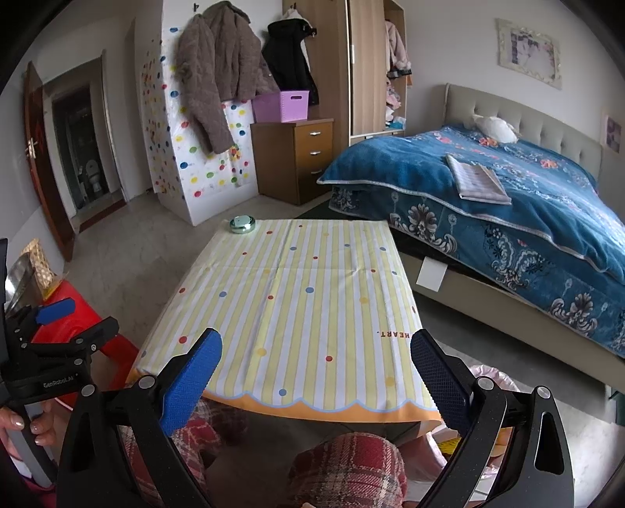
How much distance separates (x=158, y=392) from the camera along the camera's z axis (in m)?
0.061

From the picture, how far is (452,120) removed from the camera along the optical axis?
1719 mm

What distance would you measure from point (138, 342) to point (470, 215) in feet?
4.141

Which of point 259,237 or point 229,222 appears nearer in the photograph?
point 259,237

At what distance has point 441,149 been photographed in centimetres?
75.3

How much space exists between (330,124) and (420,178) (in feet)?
4.030

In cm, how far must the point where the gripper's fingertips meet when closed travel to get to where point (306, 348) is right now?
22.0

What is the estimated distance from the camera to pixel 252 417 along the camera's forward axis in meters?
0.605

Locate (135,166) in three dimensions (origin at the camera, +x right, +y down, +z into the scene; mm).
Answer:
(-2177, -1198, 2124)

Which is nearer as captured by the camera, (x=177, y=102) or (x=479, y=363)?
(x=479, y=363)

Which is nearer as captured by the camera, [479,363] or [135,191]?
[479,363]

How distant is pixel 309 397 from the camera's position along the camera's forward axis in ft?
0.895

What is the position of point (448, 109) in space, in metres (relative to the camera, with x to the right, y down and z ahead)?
(1.292, -1.527, 1.719)

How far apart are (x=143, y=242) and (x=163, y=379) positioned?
70.95 inches

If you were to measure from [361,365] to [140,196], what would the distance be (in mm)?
3077

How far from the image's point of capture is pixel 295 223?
0.618 meters

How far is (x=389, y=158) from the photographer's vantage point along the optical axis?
0.584m

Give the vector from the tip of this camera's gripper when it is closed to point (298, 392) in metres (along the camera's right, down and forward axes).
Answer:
(-0.023, 0.125, 0.149)

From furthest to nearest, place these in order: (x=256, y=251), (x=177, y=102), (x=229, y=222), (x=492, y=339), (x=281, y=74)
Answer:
1. (x=281, y=74)
2. (x=177, y=102)
3. (x=492, y=339)
4. (x=229, y=222)
5. (x=256, y=251)

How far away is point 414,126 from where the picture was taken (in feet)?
6.934

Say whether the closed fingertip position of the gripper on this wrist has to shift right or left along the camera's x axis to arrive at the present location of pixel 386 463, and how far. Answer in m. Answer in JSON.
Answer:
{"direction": "right", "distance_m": 0.078}

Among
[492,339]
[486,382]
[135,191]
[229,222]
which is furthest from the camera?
[135,191]

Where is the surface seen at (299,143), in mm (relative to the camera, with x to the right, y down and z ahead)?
(-105, -771, 1389)

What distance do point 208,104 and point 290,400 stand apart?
1.461 meters

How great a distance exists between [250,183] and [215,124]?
2.064 ft

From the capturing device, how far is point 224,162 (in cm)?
147.8

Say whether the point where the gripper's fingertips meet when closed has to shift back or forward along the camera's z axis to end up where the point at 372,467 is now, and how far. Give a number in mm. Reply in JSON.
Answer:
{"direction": "forward", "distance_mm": 57}
